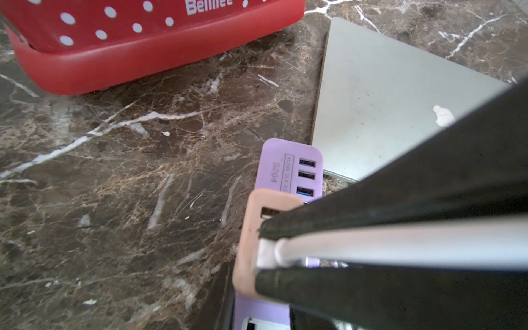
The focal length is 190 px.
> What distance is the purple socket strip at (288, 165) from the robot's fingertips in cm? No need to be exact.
~7 cm
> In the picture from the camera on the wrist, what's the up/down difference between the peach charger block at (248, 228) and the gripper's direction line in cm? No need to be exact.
up: 3 cm
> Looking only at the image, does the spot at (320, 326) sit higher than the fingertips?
no
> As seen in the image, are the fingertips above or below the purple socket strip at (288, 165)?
below
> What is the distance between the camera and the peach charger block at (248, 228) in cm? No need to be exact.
~7 cm
